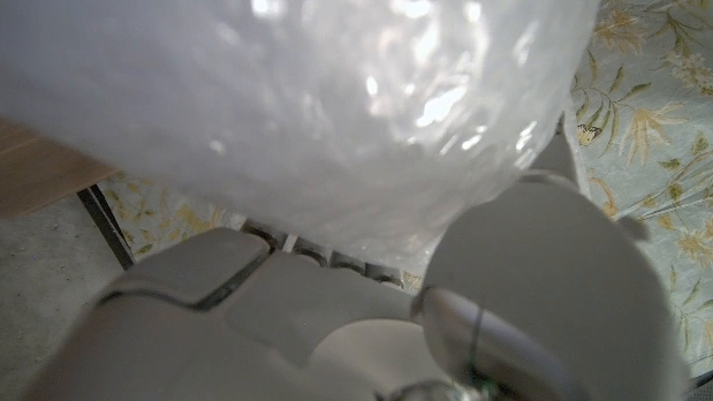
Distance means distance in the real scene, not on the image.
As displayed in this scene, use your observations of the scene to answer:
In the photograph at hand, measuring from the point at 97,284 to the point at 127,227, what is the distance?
12.5 cm

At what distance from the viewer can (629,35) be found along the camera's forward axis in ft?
1.544

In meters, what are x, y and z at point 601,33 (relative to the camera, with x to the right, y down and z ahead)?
(0.462, -0.289, 0.475)

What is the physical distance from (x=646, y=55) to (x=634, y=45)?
0.028m

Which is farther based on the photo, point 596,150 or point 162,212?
point 162,212

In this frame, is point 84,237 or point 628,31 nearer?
point 628,31

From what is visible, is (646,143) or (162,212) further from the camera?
(162,212)

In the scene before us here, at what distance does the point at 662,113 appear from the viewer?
45.4cm

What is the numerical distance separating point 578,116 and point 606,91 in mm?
65

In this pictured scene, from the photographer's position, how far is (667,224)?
1.552ft

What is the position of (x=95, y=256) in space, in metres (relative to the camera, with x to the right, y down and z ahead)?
(-0.582, 0.116, 0.590)

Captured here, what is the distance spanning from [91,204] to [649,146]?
1166 mm

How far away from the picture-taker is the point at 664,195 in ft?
1.544

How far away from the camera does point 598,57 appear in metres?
0.469

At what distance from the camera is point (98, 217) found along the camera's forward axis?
609 millimetres

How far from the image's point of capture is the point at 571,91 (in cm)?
46.6

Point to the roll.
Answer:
(304, 105)

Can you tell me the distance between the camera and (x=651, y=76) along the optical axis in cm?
45.6
